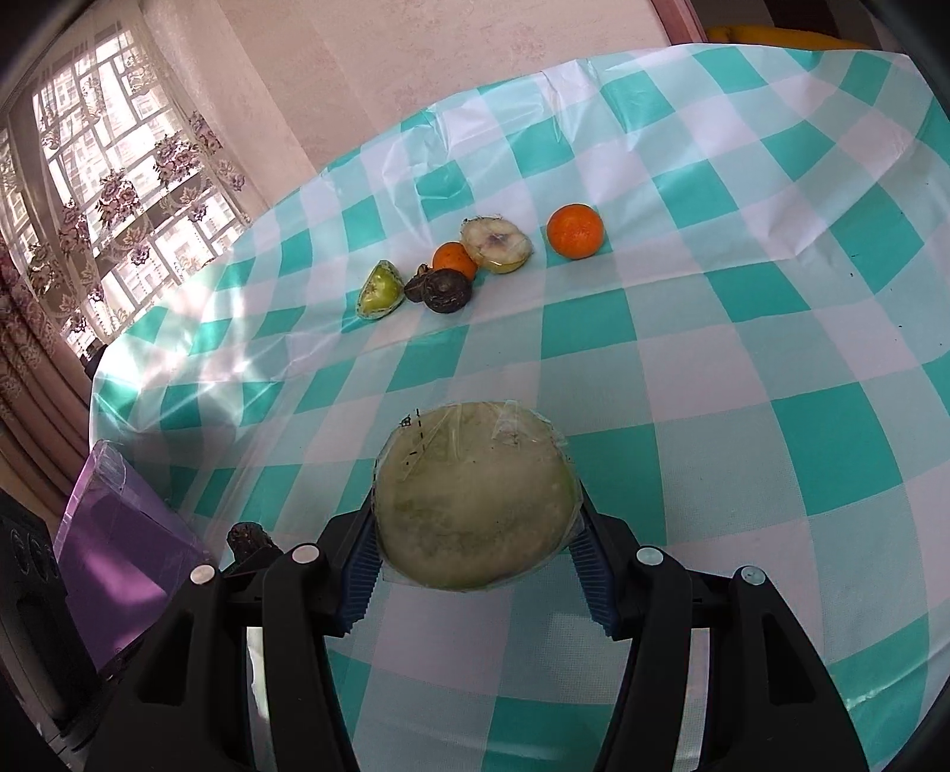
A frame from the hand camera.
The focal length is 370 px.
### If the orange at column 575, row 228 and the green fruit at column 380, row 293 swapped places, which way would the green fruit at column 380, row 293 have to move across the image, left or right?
Right.

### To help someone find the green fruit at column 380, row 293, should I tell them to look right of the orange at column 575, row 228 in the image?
No.

